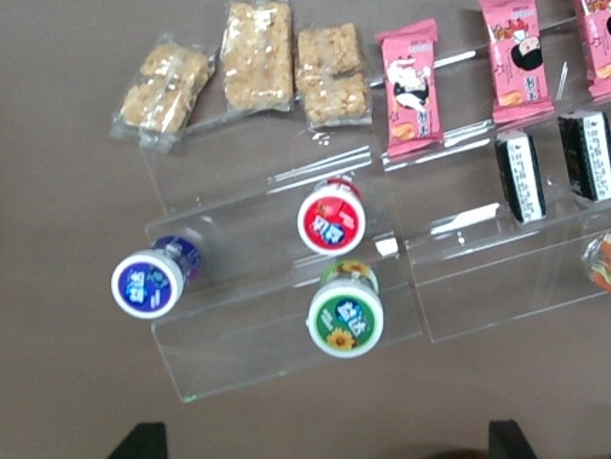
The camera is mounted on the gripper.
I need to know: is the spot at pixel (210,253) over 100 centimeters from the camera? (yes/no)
no
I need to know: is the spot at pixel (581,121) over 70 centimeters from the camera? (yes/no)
no
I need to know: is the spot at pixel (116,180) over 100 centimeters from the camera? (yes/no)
no
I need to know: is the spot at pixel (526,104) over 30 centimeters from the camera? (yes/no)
yes
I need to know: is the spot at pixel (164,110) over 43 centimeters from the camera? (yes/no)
yes
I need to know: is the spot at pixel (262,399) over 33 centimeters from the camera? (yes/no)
yes
